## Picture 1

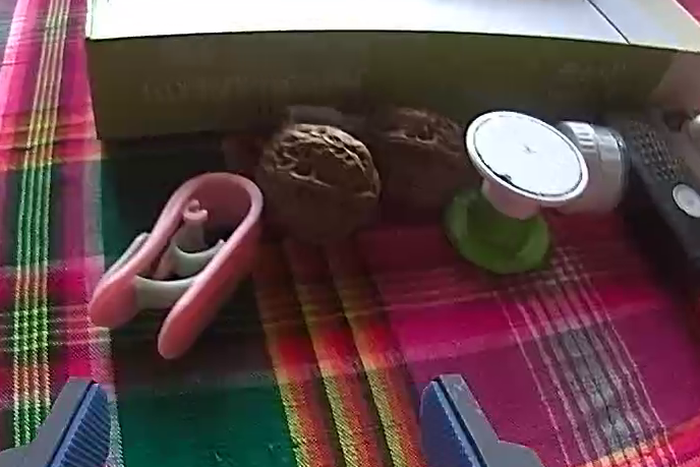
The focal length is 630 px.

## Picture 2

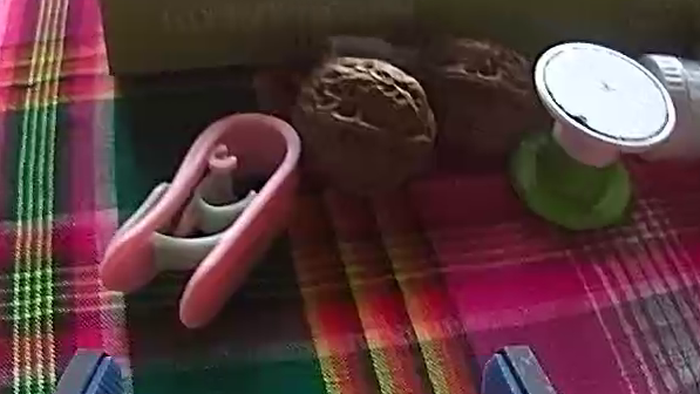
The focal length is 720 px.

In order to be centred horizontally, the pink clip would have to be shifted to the right.
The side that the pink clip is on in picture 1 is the left.
